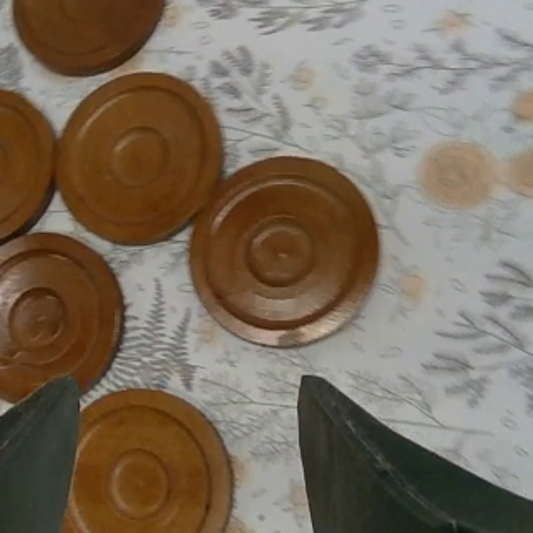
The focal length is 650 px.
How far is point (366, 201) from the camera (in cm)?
36.0
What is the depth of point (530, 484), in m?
0.328
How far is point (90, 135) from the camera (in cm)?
41.4
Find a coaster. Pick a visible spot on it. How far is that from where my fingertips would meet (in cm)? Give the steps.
Where the fingertips would meet: pixel (187, 390), depth: about 14.9 cm
Coaster: pixel (138, 161), depth: about 40.6 cm
Forward = object depth - fingertip depth = 40.6 - 14.9 = 25.7 cm
Right of the fingertips: about -3.3 cm
Down from the fingertips: about -10.9 cm
Total distance = sqrt(forward^2 + right^2 + down^2) = sqrt(25.7^2 + (-3.3)^2 + (-10.9)^2) = 28.1 cm
